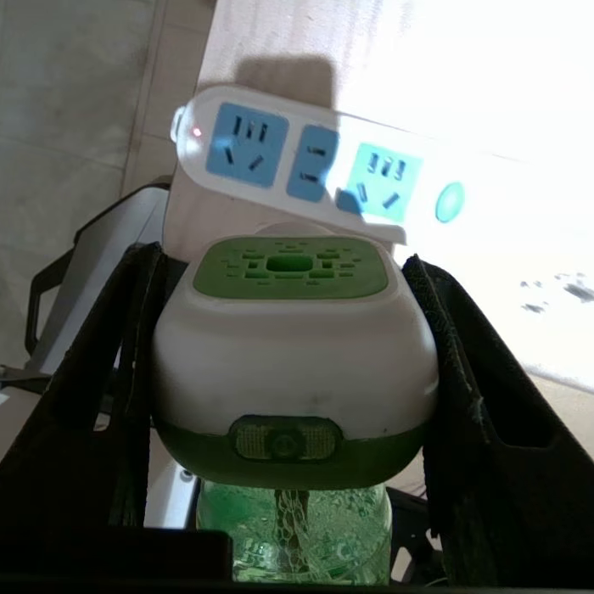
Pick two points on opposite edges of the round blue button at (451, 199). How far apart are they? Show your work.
Real size ≈ 2.2 cm
Opposite edges: (441, 222), (459, 182)
Apparent size = √((459 − 441)² + (222 − 182)²) = 44 px
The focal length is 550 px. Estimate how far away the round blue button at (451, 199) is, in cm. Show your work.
Distance = focal length × real size / apparent size = 550 × 2.2 / 44 = 27.5 cm
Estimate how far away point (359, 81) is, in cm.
28.7
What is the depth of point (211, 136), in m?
0.278
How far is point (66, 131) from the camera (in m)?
1.191
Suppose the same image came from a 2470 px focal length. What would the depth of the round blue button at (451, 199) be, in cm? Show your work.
Distance = focal length × real size / apparent size = 2470 × 2.2 / 44 = 123.5 cm
